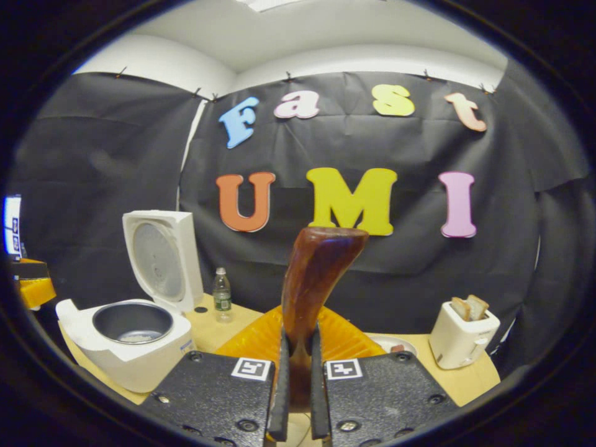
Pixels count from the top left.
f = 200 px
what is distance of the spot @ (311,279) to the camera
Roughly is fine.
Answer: 8 cm
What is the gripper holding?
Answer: It is holding a glossy reddish-brown handle-like object.
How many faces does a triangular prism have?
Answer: A triangular prism has five faces.
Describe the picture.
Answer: A gripper holds a brown object over a light wooden table with a rice cooker, a bottle and a toaster, in front of a black backdrop with colorful letters.
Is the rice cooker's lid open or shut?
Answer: Open
